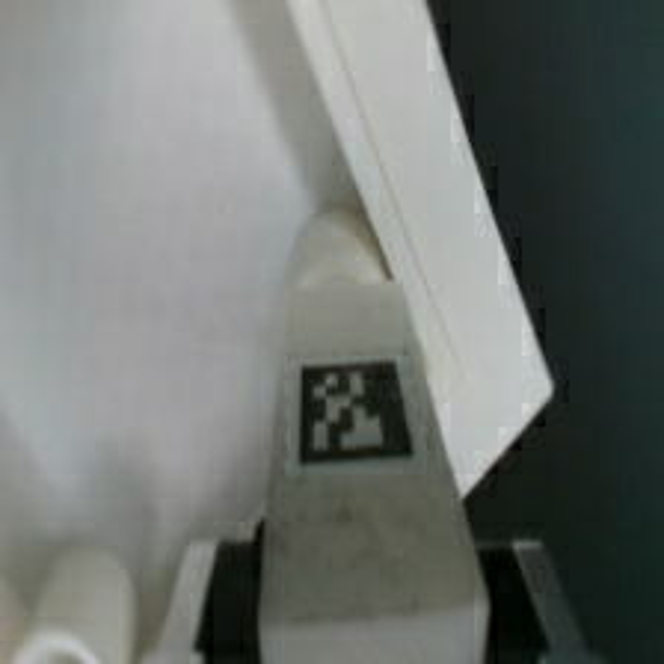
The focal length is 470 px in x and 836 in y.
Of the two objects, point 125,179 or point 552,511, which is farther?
point 552,511

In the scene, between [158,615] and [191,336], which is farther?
[158,615]

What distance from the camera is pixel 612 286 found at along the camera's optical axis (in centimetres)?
16.6

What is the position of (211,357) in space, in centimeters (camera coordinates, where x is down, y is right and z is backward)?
(0.6, -4.3, -16.2)

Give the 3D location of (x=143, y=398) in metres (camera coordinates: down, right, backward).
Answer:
(0.014, -0.067, -0.164)

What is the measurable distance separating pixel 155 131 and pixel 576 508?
0.17 meters

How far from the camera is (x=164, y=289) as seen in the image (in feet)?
0.51

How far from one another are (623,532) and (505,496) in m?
0.05

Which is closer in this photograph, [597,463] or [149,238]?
[149,238]

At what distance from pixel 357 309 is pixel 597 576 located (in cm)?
15.1

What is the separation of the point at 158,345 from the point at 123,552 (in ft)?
0.17

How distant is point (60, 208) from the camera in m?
0.15

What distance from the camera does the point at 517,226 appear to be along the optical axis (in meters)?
0.16

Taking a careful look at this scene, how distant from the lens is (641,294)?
168mm

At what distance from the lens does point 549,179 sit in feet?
0.51

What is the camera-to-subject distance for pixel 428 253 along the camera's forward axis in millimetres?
130

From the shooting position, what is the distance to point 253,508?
175 millimetres

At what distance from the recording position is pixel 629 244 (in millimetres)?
163

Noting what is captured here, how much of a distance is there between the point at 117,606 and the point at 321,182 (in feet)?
0.37

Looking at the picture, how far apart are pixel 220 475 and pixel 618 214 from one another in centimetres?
14.9

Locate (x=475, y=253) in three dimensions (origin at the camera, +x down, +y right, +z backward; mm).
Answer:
(-12, 39, -131)
